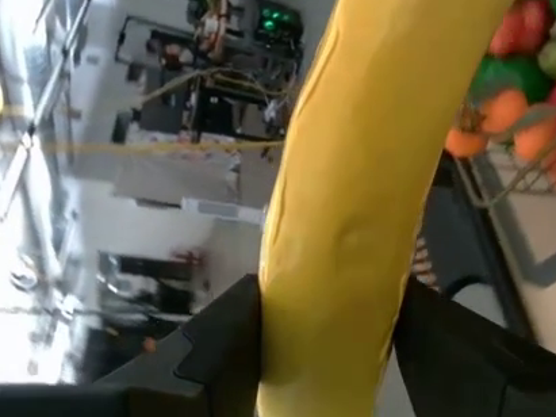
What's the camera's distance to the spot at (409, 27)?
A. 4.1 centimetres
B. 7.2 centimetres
B. 7.2 centimetres
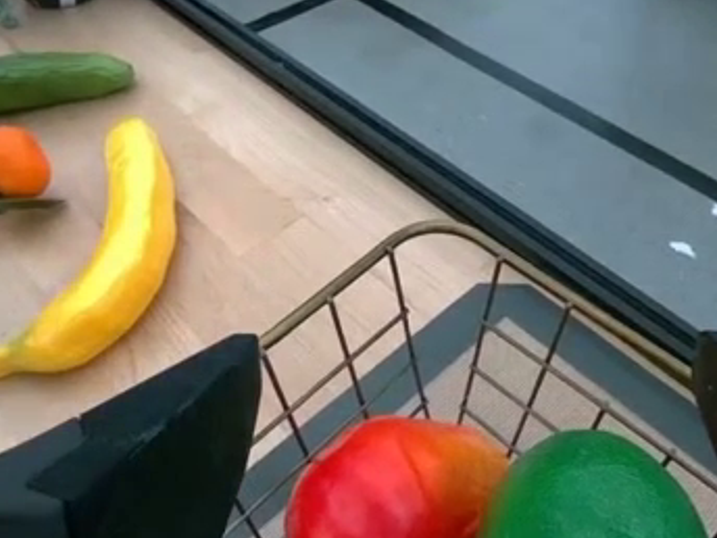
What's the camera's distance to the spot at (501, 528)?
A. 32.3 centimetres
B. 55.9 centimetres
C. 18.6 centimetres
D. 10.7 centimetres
C. 18.6 centimetres
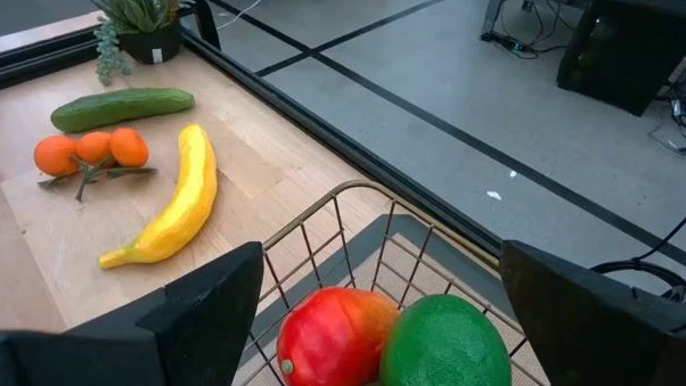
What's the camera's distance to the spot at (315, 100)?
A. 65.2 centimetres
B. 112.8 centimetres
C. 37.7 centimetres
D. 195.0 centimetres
D. 195.0 centimetres
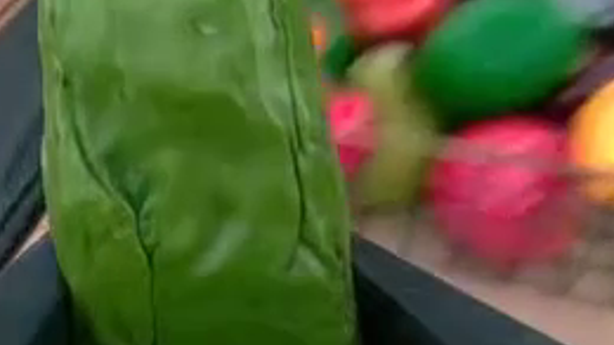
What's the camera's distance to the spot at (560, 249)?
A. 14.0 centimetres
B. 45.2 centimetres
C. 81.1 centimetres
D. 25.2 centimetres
B. 45.2 centimetres
